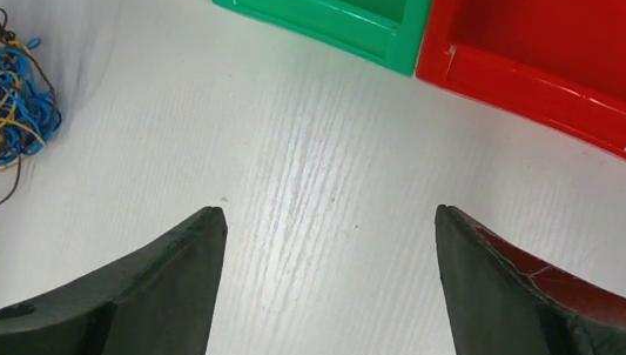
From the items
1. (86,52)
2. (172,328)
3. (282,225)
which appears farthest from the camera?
(86,52)

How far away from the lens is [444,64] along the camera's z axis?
0.774ft

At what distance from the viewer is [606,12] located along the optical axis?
251 mm

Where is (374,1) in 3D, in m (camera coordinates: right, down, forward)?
(0.035, -0.101, 0.285)

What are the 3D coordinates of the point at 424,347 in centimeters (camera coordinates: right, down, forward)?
(6.4, 9.6, 28.9)

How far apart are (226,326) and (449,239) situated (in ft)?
0.747

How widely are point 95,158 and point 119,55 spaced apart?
0.231ft

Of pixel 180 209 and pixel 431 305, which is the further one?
pixel 180 209

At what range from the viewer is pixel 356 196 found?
29.6 cm

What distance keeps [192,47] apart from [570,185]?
237 millimetres

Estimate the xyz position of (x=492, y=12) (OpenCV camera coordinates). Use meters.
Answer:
(0.097, -0.089, 0.267)

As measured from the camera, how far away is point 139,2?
33.2 centimetres

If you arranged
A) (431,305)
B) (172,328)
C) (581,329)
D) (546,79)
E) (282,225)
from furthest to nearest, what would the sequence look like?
(282,225), (431,305), (546,79), (172,328), (581,329)

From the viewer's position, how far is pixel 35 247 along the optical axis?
365 millimetres

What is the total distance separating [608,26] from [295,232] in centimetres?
20.4

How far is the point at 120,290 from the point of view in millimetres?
86

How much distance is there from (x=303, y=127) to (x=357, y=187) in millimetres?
48

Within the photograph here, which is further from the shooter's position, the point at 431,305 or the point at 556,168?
the point at 431,305

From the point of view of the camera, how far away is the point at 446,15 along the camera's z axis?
0.709 ft

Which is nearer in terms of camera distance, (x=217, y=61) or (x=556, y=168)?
(x=556, y=168)

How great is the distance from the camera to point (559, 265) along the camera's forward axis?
26.6 cm

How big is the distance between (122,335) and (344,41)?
20.8 centimetres

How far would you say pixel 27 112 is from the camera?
334mm
